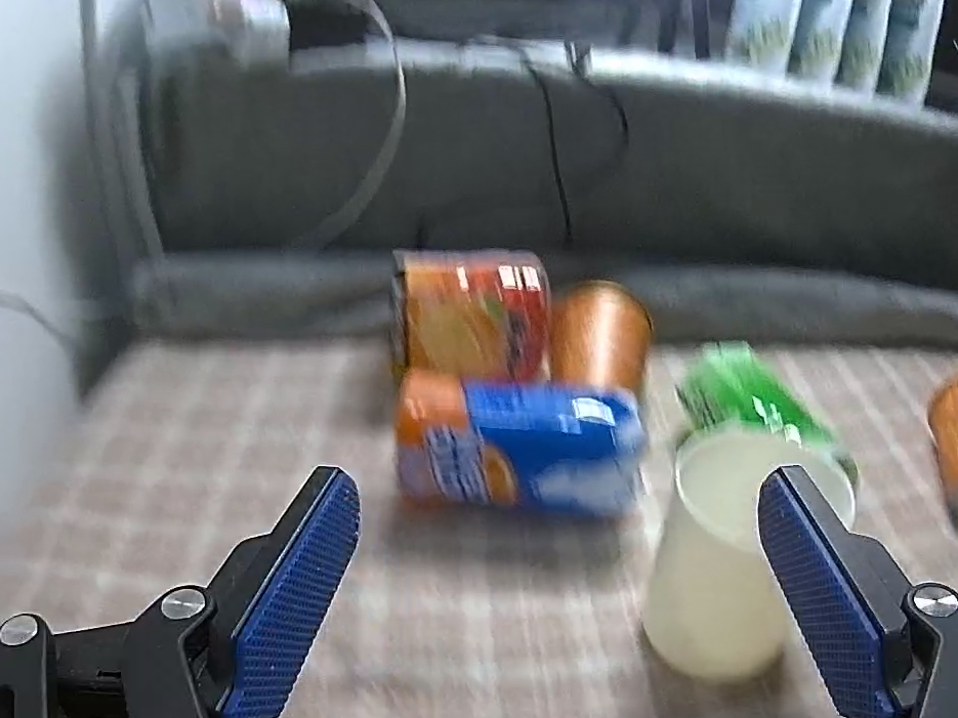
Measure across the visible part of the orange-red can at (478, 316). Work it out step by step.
True size ≈ 8.9 cm
Edge pixels: (400, 318), (549, 316)
Apparent size = sqrt((549 - 400)^2 + (318 - 316)^2) = 149 px
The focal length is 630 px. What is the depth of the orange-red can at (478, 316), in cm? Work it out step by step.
Distance = focal length * true size / apparent size = 630 * 8.9 / 149 = 37.6 cm
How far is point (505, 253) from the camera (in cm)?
49.1
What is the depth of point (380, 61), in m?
0.410
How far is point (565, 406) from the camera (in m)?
0.312
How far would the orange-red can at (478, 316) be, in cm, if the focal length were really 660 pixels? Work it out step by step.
Distance = focal length * true size / apparent size = 660 * 8.9 / 149 = 39.4 cm
